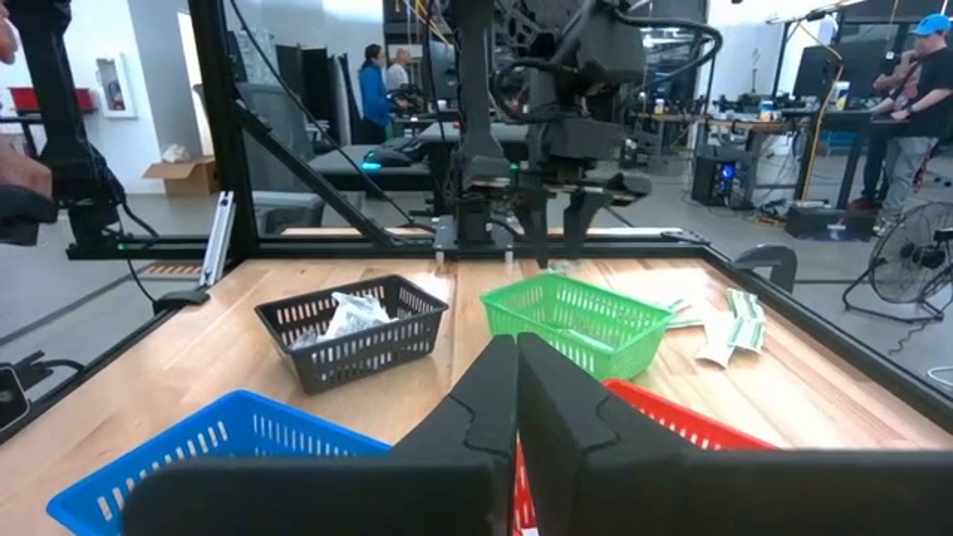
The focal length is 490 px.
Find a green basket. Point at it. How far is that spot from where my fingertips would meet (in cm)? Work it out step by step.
Where the fingertips would meet: at (522, 352), depth ≈ 10.9 cm
Green basket: at (600, 326), depth ≈ 50.0 cm
Ahead = object depth - fingertip depth = 50.0 - 10.9 = 39.1 cm
Right of the fingertips ≈ 11.9 cm
Down from the fingertips ≈ 4.0 cm
Straight-line distance = √(ahead² + right² + down²) = √(39.1² + 11.9² + 4.0²) = 41.1 cm
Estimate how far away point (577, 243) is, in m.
0.49
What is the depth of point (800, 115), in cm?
331.5
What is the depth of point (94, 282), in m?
2.60
